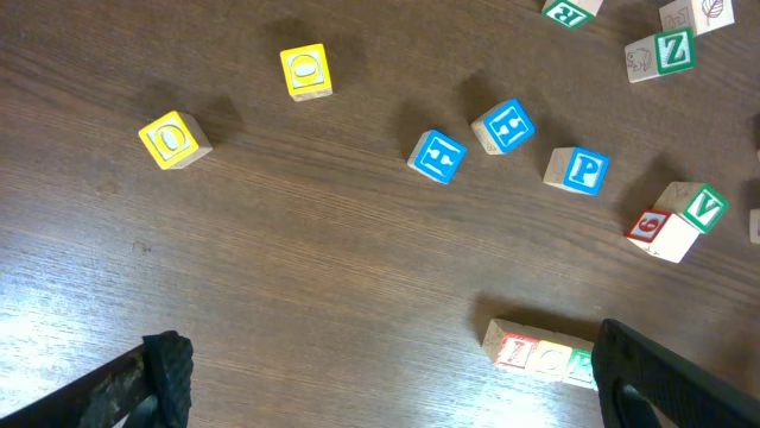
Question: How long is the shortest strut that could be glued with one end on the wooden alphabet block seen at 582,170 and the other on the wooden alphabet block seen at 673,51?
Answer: 0.070 m

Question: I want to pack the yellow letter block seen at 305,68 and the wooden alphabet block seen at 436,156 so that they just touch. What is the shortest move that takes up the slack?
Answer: 0.072 m

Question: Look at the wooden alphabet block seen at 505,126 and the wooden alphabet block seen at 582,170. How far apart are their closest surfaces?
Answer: 0.032 m

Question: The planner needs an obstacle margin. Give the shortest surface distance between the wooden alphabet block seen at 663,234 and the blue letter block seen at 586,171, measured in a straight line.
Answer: 0.060 m

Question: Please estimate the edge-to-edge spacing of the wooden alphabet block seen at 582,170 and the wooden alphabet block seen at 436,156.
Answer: 0.075 m

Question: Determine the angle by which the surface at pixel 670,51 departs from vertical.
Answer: 89°

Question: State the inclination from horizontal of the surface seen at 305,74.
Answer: 2°

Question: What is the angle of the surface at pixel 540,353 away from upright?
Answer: 88°

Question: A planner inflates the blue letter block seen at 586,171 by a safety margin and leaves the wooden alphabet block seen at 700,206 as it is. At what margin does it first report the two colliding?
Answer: 0.068 m

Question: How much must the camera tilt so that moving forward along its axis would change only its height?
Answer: 9°

